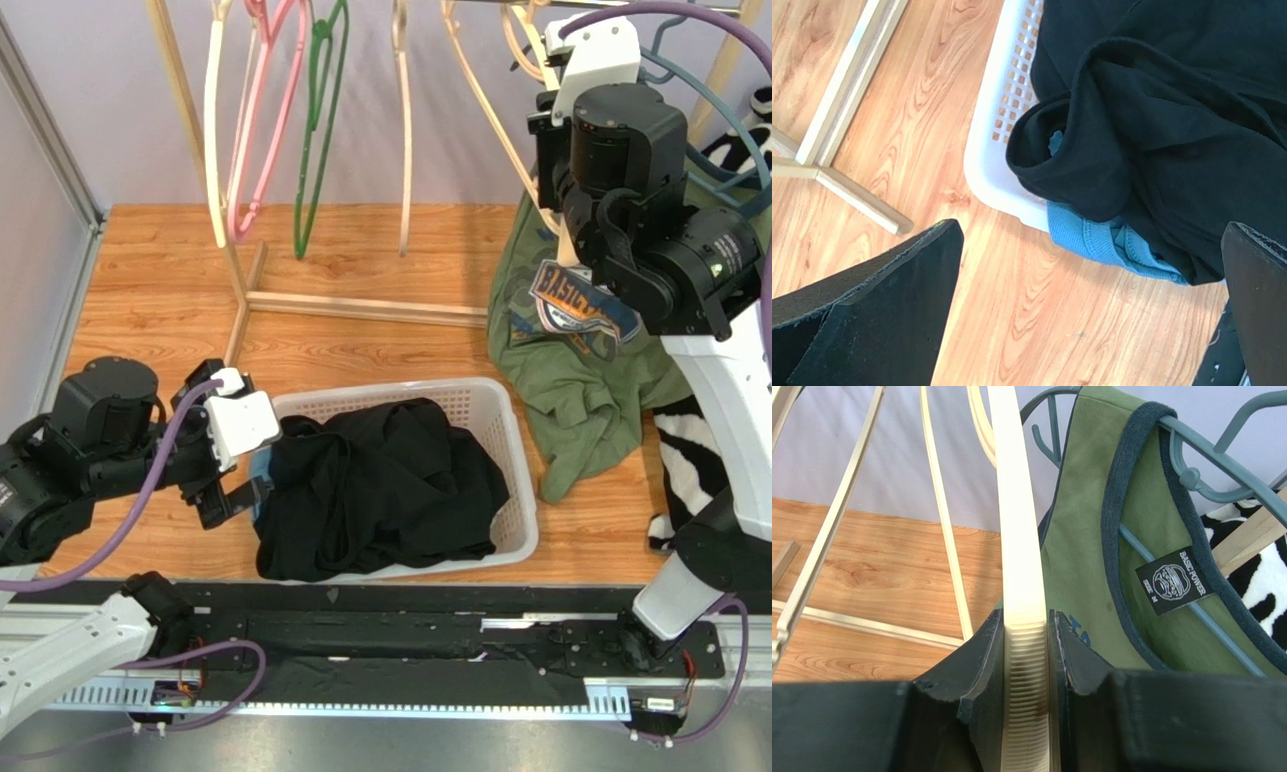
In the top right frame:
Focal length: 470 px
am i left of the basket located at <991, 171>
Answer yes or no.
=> No
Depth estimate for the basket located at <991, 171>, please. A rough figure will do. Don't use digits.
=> Thirty-seven centimetres
